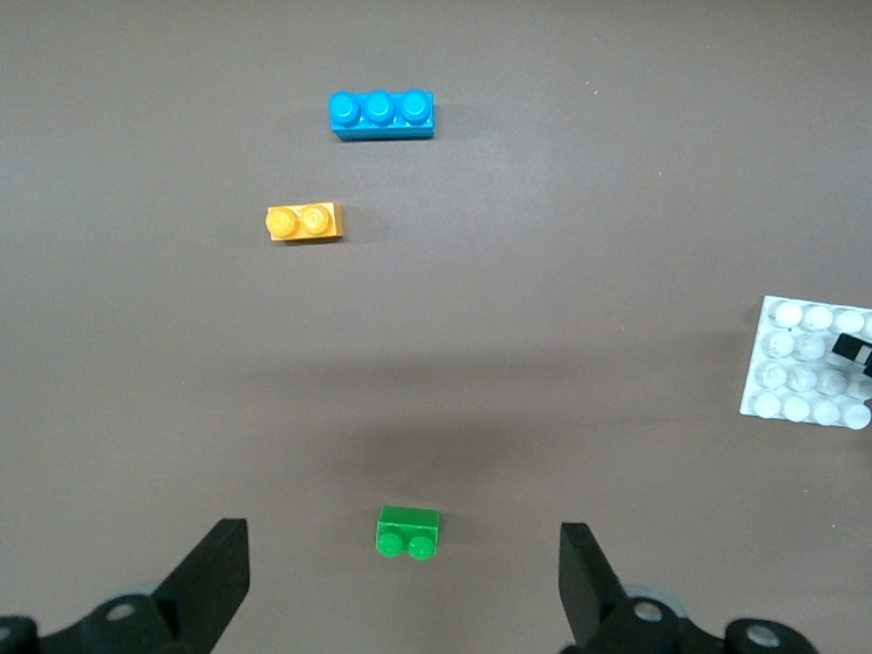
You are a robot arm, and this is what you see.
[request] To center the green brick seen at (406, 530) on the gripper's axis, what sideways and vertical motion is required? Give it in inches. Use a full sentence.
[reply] It's 1.0 inches to the left and 6.8 inches down in the gripper's frame.
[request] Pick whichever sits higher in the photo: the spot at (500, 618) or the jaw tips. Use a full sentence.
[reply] The jaw tips are higher in the photo.
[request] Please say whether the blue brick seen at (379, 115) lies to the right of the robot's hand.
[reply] No
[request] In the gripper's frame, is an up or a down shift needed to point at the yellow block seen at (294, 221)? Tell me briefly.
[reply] You'd move up.
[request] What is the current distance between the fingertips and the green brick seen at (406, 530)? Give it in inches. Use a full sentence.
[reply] Right now, the green brick seen at (406, 530) is 15.9 inches from the gripper tips.
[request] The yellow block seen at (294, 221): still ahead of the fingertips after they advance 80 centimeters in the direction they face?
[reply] No
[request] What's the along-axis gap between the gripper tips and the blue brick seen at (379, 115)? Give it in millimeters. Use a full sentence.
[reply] The fingertips would draw even with the blue brick seen at (379, 115) after a forward move of 329 millimeters.
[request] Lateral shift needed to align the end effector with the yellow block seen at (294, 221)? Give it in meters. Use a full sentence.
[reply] Seen from the wrist camera, the yellow block seen at (294, 221) is offset from the fingertips by 0.128 meters to the left.
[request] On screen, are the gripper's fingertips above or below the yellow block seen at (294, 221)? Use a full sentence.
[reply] In the picture, the gripper's fingertips are below the yellow block seen at (294, 221).
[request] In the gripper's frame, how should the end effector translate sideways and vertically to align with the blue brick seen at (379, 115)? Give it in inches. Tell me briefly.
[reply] You'd move 1.8 inches to the left and 9.0 inches up.
